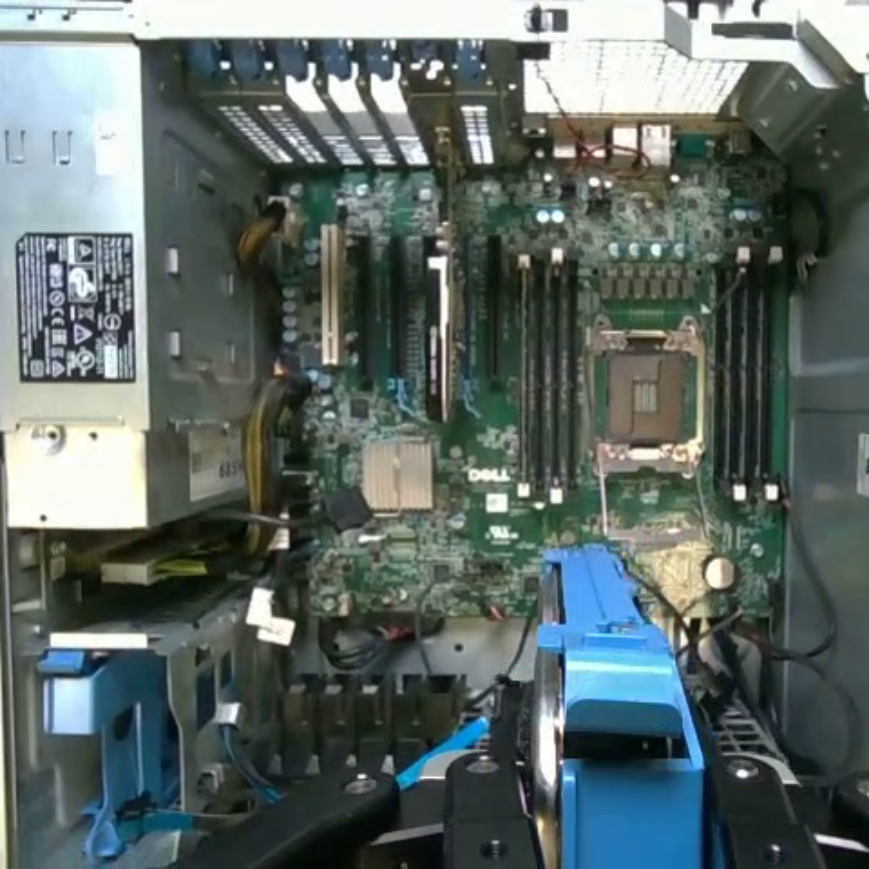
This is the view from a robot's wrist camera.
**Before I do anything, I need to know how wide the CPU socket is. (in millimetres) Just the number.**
73

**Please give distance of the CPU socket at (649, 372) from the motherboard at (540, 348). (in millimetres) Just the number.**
71

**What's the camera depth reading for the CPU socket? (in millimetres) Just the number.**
456

